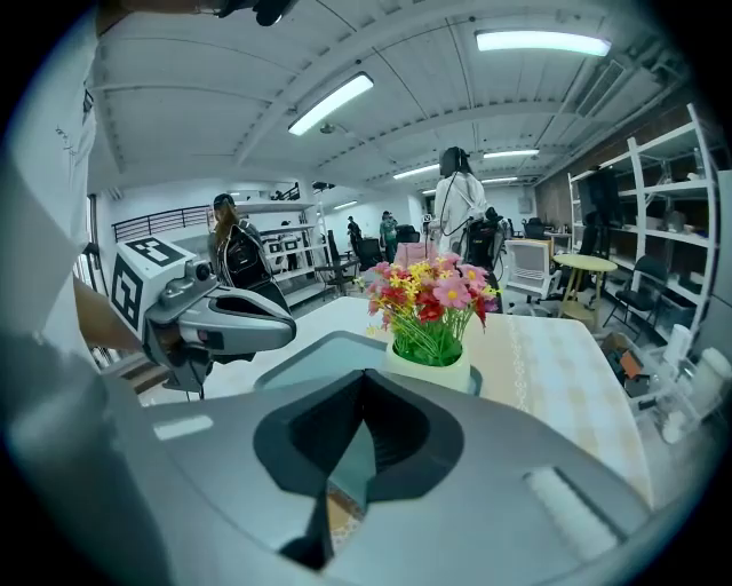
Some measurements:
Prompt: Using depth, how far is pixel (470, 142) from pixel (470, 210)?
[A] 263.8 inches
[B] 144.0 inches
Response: [B] 144.0 inches

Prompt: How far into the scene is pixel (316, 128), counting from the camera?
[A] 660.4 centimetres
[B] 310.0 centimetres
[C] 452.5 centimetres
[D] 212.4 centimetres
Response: [D] 212.4 centimetres

